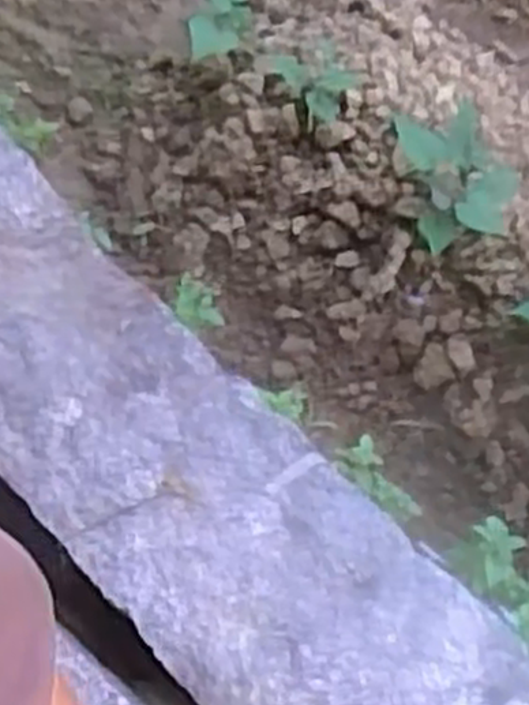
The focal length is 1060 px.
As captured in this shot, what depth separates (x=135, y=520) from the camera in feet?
3.08

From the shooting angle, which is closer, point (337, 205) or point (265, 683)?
point (265, 683)

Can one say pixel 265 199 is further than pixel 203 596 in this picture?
Yes

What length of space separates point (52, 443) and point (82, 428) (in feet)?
0.10

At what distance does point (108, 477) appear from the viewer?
37.47 inches

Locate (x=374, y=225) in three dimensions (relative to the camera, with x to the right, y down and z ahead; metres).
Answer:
(0.194, -0.220, 1.879)

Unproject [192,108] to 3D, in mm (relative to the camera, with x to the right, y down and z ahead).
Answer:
(-135, -464, 2088)

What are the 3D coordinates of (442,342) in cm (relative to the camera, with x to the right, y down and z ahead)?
(30.6, -1.5, 181.1)

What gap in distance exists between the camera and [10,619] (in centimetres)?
29.1

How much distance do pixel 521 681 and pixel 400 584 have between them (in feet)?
0.42

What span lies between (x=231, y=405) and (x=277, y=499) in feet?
0.33

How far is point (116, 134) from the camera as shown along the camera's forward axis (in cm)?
215.2

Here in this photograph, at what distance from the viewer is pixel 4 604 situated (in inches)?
11.36

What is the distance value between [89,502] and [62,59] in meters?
1.51

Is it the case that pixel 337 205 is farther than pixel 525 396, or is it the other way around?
pixel 337 205

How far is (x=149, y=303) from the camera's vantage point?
1043 mm

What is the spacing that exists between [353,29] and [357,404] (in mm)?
850

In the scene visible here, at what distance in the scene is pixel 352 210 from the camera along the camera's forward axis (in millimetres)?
1900

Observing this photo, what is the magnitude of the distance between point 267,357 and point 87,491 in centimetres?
99.5

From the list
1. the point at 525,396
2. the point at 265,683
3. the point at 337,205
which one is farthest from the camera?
the point at 337,205

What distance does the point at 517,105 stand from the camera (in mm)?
2102

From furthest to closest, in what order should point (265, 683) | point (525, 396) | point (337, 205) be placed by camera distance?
point (337, 205) > point (525, 396) > point (265, 683)

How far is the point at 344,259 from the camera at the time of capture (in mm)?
1901
